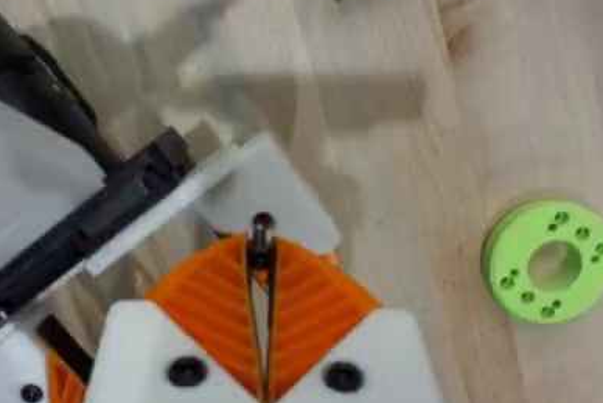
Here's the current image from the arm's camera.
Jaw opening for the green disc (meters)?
It's about 0.088 m across.
